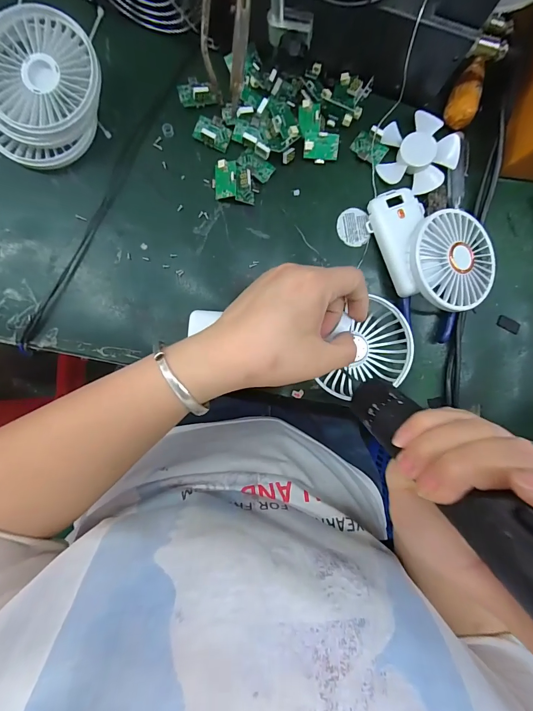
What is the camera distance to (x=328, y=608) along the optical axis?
20.3cm

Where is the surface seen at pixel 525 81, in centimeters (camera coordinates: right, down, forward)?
(22.2, -23.5, 29.5)

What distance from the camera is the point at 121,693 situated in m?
0.156

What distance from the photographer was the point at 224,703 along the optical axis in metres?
0.168

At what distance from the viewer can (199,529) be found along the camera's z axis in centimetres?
22.7

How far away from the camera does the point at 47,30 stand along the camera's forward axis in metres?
0.262

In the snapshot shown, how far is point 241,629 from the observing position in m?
0.189

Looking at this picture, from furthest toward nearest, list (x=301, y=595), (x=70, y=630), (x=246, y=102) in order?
1. (x=246, y=102)
2. (x=301, y=595)
3. (x=70, y=630)

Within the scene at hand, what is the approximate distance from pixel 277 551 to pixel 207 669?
71 millimetres

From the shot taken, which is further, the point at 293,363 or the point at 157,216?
the point at 157,216

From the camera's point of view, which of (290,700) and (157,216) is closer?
(290,700)

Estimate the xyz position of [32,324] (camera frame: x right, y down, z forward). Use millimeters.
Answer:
(-201, -26, 295)

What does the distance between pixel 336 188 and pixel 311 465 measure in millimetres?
273

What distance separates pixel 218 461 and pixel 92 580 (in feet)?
0.532

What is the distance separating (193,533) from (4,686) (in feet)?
0.334

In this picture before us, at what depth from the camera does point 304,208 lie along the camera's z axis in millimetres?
313

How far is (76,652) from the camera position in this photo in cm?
16.0

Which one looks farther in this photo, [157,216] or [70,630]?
[157,216]

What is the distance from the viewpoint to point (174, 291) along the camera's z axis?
30.5 cm

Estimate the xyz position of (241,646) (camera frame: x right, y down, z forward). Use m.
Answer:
(-0.014, 0.156, 0.184)

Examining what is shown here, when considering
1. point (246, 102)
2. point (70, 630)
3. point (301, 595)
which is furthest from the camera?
point (246, 102)

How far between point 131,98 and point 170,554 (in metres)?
0.364

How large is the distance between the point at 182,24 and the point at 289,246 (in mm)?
196
